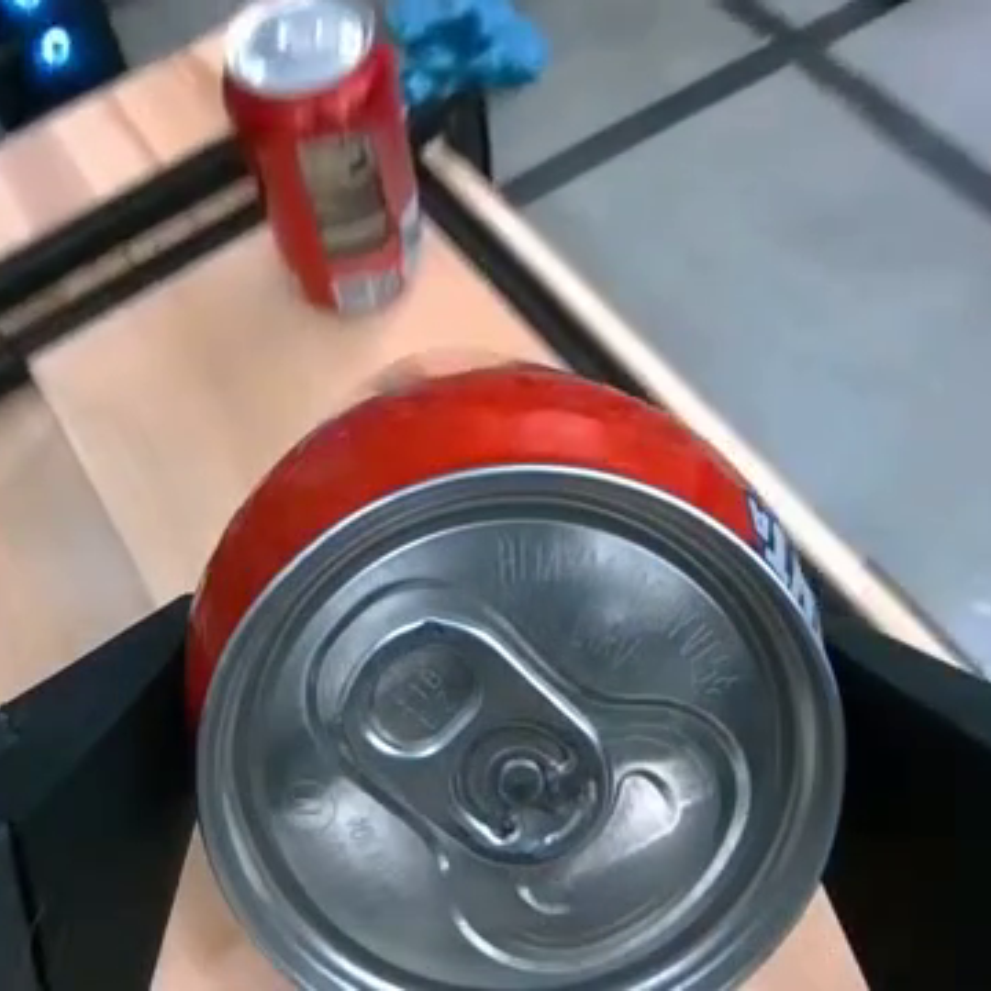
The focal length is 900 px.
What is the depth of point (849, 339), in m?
1.380
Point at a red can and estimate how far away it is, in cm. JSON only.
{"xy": [312, 70], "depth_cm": 30.6}
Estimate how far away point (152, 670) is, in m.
0.083
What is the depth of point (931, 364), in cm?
134.4
